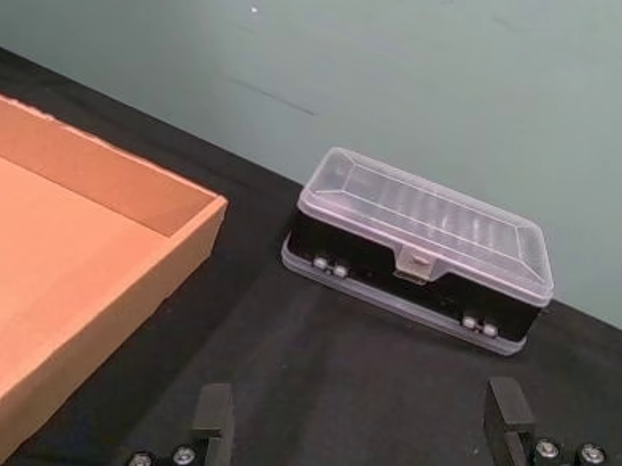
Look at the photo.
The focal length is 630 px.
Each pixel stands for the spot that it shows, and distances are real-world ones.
Based on this photo, what's the distance between point (2, 267) and point (360, 384)? No need to be exact. Reply in plain English. Roughly 185 mm in a straight line.
Quick one: point (2, 267) or point (204, 191), which is farther out from the camera? Reply in plain English. Point (204, 191) sits farther back.
How do point (360, 384) and point (533, 264) compare, which is closer to the camera? Reply in plain English. Point (360, 384) is closer.
So how far away from us is point (532, 264) in this picture? No need to be exact. Reply in plain English. Somewhere near 376 mm.
Who is nearer to the camera, point (202, 113) or point (43, 175)? Reply in plain English. Looks like point (43, 175).
